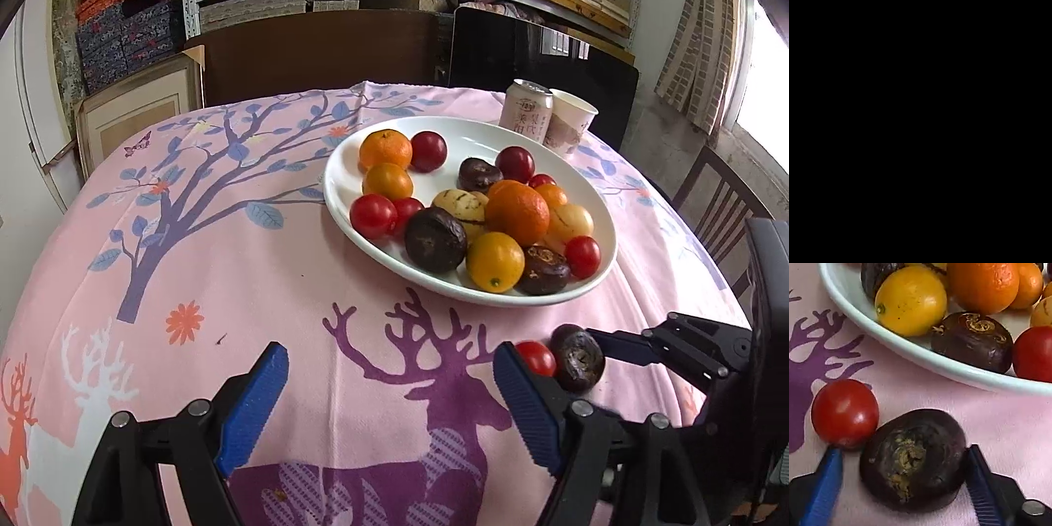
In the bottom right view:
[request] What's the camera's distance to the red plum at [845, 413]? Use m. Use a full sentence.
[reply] The red plum at [845, 413] has a depth from the camera of 0.116 m.
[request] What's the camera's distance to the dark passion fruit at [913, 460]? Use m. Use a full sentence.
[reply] The dark passion fruit at [913, 460] has a depth from the camera of 0.108 m.
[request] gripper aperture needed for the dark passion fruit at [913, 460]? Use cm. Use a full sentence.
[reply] In reality, the dark passion fruit at [913, 460] is 4.2 cm wide.
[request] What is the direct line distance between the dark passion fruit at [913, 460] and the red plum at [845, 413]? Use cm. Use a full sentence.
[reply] The estimated distance from the red plum at [845, 413] to the dark passion fruit at [913, 460] is 3.3 cm.
